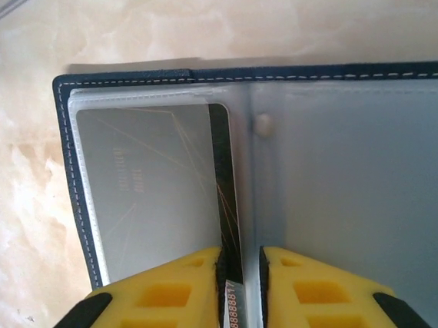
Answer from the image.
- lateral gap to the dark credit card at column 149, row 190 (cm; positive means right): -3.1
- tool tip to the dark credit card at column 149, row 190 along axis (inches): 0.6
